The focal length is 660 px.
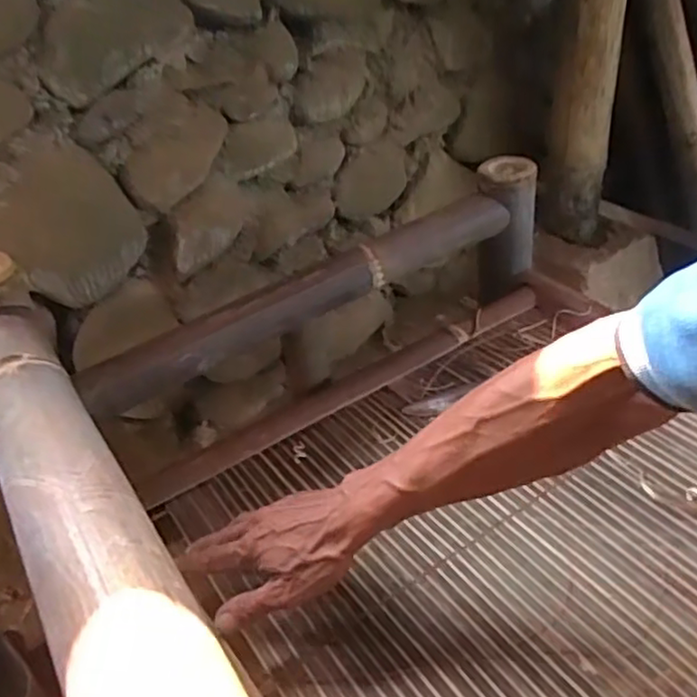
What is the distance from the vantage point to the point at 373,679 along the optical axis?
51.4 cm

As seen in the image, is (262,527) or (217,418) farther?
(217,418)

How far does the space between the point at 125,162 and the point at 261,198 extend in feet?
0.734

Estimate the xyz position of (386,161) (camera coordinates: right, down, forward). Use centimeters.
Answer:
(7.4, -36.0, 127.2)

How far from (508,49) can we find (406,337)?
604mm

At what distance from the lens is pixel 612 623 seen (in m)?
0.533

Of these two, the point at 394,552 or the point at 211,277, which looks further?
the point at 211,277

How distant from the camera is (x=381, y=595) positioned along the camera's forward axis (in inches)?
22.53

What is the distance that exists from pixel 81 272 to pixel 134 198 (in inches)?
5.38

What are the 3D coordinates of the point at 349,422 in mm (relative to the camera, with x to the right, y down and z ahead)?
(2, 85, 760)

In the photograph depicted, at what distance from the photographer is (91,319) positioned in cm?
105.9

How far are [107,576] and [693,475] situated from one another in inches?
21.58

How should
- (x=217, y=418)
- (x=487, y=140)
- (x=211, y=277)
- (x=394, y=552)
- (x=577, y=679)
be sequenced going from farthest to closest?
1. (x=487, y=140)
2. (x=217, y=418)
3. (x=211, y=277)
4. (x=394, y=552)
5. (x=577, y=679)

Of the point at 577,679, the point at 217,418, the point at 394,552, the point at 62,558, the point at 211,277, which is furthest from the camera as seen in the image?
the point at 217,418

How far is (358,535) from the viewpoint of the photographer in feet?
1.609

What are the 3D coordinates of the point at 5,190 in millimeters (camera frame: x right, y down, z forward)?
(-463, -213, 893)

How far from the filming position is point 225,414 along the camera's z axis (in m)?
1.242

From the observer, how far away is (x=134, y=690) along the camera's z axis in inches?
11.55

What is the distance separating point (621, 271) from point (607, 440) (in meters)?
0.938

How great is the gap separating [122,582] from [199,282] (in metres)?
0.817

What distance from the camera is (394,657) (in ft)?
1.726

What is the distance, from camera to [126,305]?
1.062 metres

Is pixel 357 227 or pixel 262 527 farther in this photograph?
pixel 357 227
